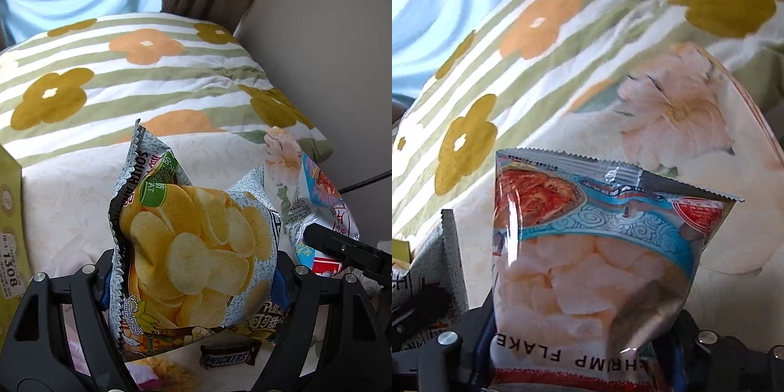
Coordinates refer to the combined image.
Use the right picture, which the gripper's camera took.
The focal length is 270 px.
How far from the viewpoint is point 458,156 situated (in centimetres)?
66.9

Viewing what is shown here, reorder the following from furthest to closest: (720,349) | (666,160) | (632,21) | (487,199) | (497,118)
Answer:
(497,118) → (632,21) → (487,199) → (666,160) → (720,349)

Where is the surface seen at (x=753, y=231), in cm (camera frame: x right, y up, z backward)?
(10.3, -2.0, -14.3)

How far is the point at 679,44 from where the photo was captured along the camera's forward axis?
1.162 feet

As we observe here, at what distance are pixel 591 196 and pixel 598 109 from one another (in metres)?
0.15

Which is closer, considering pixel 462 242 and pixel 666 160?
pixel 666 160

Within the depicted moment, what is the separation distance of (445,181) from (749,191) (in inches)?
28.30

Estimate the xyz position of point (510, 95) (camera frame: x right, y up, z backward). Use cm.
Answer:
(-19.2, 25.6, -63.2)

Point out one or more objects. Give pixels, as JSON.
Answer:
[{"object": "clear-and-blue shrimp flake bag", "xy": [596, 268]}, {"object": "pale blue curtain", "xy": [417, 5]}]

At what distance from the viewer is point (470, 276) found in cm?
26.4

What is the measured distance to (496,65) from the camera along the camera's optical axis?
710 mm

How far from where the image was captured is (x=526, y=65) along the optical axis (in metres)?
0.63

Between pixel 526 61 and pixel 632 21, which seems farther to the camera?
pixel 526 61

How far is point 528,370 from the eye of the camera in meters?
0.07

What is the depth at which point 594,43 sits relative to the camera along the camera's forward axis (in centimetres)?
53.7

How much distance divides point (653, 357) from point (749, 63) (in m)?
0.38

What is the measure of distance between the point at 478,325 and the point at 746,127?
18.3 centimetres

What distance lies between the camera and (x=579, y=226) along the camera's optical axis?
0.279 ft
